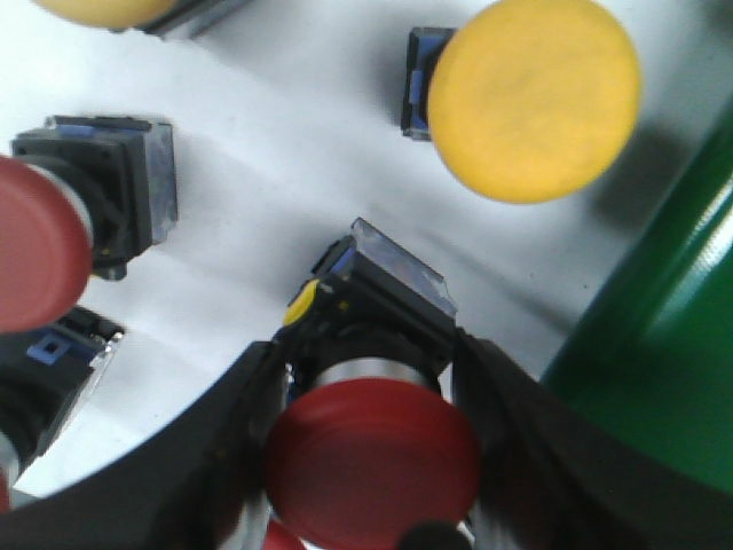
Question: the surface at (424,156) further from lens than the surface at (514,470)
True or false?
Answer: True.

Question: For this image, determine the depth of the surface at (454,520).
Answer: 9.9 centimeters.

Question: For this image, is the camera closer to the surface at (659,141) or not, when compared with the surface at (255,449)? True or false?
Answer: False.

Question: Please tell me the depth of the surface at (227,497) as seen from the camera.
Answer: 8.1 centimeters.

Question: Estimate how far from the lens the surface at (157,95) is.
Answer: 17.5 centimeters.

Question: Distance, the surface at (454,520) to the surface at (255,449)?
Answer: 3.7 centimeters.

